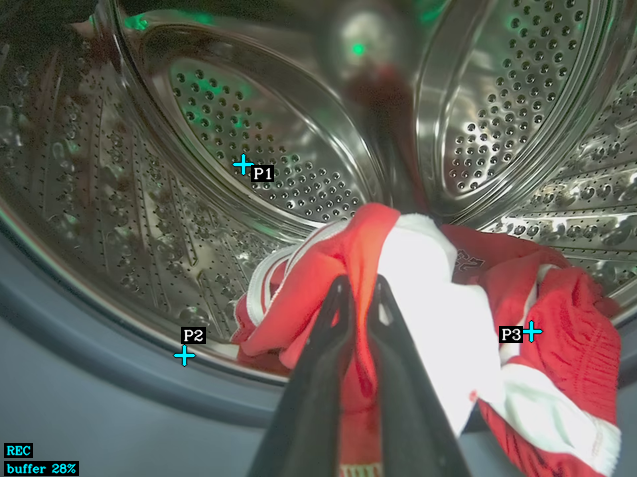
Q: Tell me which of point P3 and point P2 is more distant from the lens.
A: point P2
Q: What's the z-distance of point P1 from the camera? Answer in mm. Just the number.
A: 381
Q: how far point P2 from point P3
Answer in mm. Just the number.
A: 184
